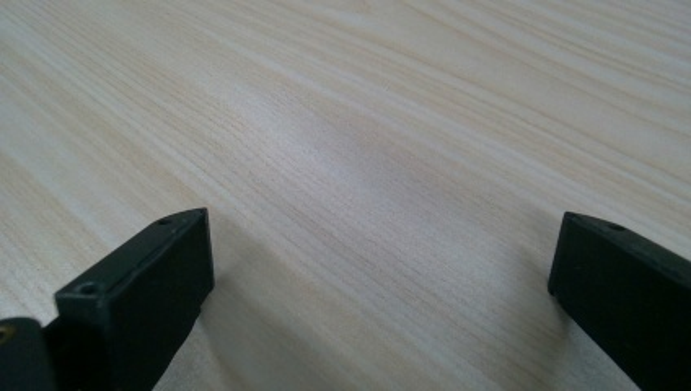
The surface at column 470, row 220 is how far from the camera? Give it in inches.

4.3 in

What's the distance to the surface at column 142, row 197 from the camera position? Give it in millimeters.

114 mm

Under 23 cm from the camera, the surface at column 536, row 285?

Yes

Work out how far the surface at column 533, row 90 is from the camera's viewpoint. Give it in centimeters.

13.2 cm

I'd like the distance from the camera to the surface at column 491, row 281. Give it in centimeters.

10.1 cm

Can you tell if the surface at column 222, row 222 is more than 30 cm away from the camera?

No

